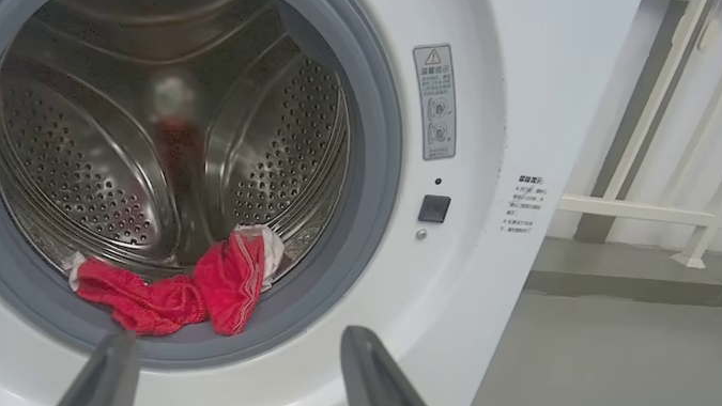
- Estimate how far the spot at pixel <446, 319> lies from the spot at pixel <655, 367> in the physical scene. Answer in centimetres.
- 97.0 centimetres
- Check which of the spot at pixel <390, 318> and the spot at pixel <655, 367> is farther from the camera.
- The spot at pixel <655, 367>
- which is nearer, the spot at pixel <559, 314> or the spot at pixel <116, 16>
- The spot at pixel <116, 16>
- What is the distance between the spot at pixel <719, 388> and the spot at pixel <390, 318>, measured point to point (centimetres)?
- 102.3 centimetres
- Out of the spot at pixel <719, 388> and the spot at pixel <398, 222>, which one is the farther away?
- The spot at pixel <719, 388>
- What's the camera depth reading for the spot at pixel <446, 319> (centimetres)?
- 45.4 centimetres
